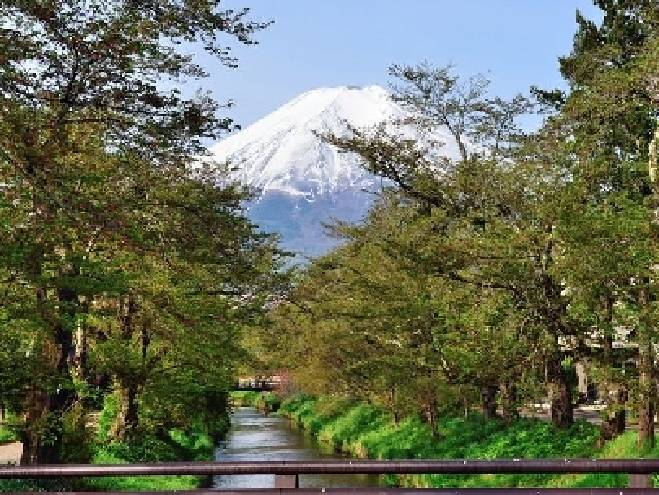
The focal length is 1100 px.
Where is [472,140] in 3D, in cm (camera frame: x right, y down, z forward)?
(419, -311, 3204)

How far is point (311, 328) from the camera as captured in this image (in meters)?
48.7

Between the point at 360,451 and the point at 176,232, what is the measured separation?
23.8 metres

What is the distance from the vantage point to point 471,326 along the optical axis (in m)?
28.1

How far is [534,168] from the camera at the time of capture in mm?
26239

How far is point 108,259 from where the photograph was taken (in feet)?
71.5

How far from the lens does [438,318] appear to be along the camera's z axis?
31531 mm

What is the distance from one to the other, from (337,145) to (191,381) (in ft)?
26.5

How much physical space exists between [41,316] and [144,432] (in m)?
13.4

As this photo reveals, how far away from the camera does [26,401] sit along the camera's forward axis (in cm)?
2056

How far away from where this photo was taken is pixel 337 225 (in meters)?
47.6

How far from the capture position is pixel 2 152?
39.8 ft

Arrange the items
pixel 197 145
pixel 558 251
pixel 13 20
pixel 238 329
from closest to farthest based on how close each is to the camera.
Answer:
pixel 13 20, pixel 197 145, pixel 558 251, pixel 238 329

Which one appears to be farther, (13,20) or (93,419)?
(93,419)

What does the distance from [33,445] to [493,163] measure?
44.8 ft

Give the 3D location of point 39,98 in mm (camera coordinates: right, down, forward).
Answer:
(-3460, -1777, 13376)

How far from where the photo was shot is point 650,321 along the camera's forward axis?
63.9ft

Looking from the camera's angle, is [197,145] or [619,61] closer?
[197,145]

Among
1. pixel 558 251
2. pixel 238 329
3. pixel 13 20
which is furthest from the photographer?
pixel 238 329

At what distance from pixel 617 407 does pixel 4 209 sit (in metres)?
14.5

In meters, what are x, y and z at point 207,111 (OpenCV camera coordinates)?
(-2.27, -2.53, 20.70)

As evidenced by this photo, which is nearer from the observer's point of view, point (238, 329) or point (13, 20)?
point (13, 20)

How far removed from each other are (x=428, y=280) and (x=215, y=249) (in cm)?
834
